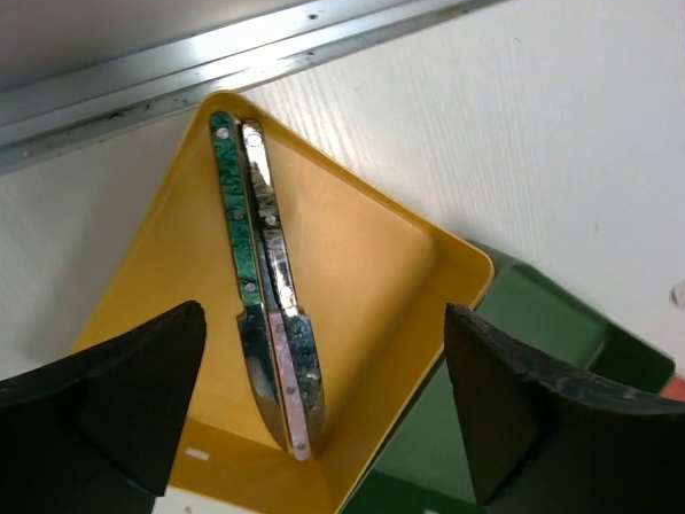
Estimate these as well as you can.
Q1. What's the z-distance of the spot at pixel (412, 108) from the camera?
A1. 282 mm

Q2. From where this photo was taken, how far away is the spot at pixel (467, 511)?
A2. 378 mm

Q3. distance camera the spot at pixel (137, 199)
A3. 255 mm

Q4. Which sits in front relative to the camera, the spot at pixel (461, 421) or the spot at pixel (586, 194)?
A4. the spot at pixel (461, 421)

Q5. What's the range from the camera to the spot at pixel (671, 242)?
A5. 369 mm

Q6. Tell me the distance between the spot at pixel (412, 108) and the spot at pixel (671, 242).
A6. 256 mm

